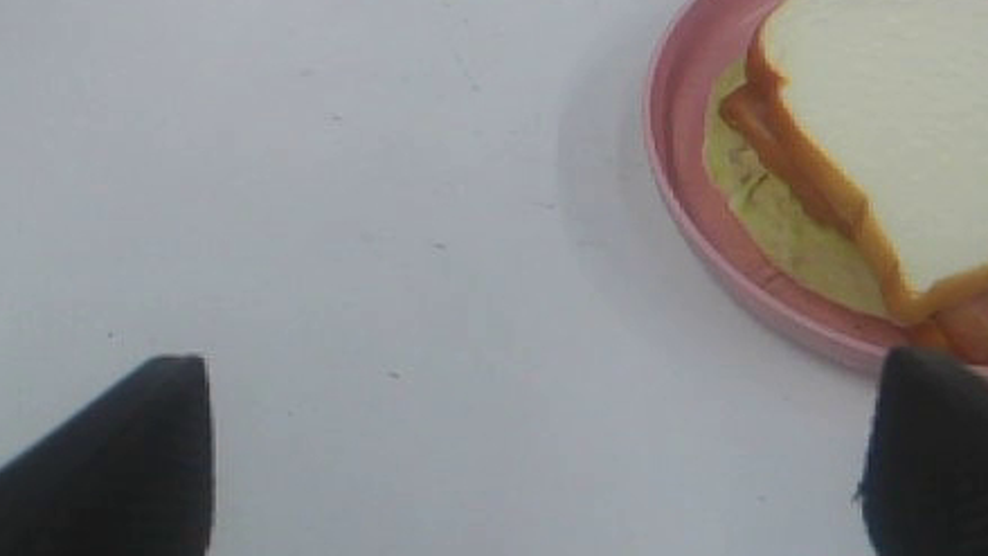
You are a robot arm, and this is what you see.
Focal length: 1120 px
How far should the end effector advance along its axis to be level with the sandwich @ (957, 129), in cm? Around 24.7 cm to go.
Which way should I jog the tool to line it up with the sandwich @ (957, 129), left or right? That's right.
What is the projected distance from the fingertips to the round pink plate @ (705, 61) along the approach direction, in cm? Something like 33.0 cm.
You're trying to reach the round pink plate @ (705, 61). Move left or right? Easy: right.
